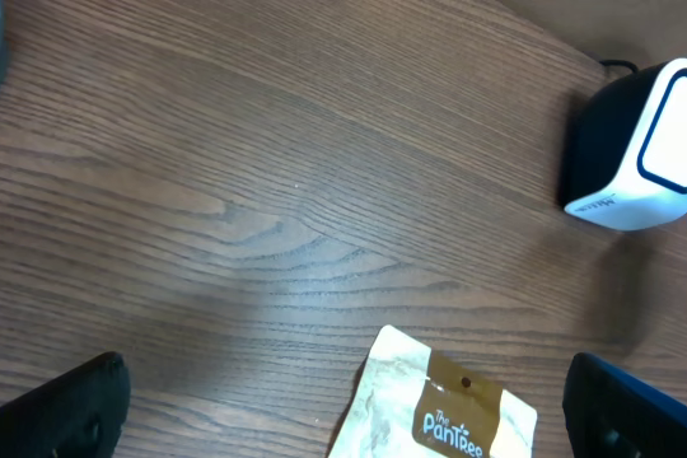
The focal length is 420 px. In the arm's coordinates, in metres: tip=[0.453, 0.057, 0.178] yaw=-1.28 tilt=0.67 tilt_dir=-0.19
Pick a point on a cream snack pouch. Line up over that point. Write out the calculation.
Cream snack pouch: at (429, 411)
Going straight down, the gripper lands at: (239, 315)
Offset right in the picture ≈ 0.130 m
Offset up in the picture ≈ -0.066 m
Picture right, in the arm's axes = (cos(yaw), sin(yaw)) = (cos(-1.28), sin(-1.28)) = (0.287, -0.958)
Picture up, in the arm's axes = (-sin(yaw), cos(yaw)) = (0.958, 0.287)
Move = offset right × picture right + offset up × picture up = 0.130 × (0.287, -0.958) + (-0.066) × (0.958, 0.287) = (-0.026, -0.143) m
Target = tip + move = (0.453, 0.057) + (-0.026, -0.143) = (0.427, -0.086) m
Length of the move = √((-0.026)² + (-0.143)²) = 0.145 m
Lined up already (within 0.02 m)? 0.145 ≥ 0.02, so no
